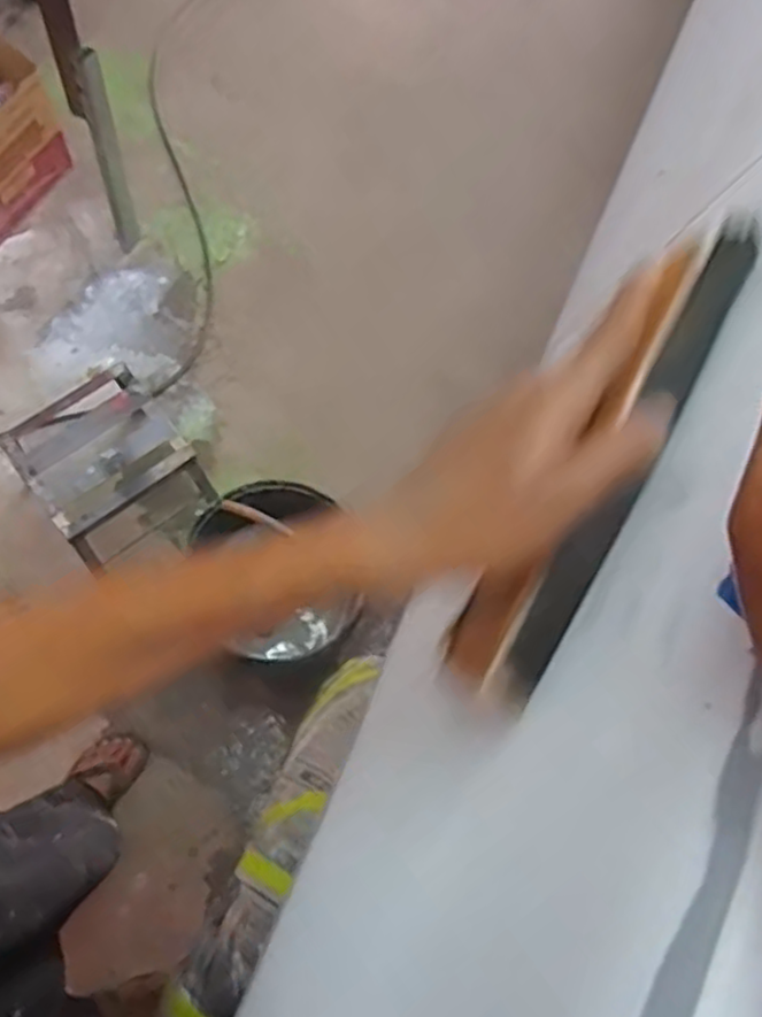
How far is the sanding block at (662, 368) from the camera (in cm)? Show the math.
Opposite edges: (745, 215), (474, 690)
Actual size ≈ 24.7 cm
Size in pixels = √((745 - 474)² + (690 - 215)²) = 547 px
Focal length ≈ 800 px
Depth = focal length × actual size / size in pixels = 800 × 24.7 / 547 = 36.1 cm
